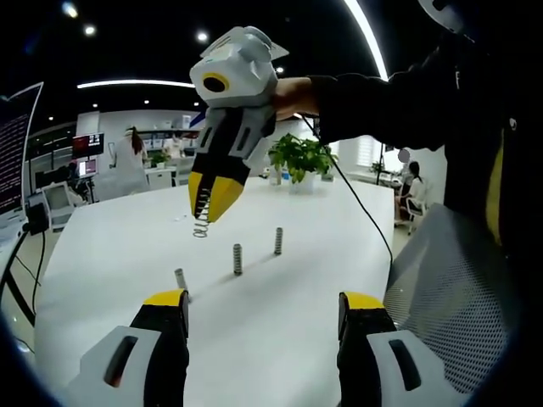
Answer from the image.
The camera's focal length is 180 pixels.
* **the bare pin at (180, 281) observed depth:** 20.5cm
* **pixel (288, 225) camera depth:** 53.2cm
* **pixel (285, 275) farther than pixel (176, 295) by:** 21.2cm
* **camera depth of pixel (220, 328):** 18.6cm
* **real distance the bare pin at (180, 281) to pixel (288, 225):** 37.5cm
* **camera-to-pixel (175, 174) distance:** 284.2cm
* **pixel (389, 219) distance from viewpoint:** 61.8cm
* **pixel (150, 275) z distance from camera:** 26.1cm
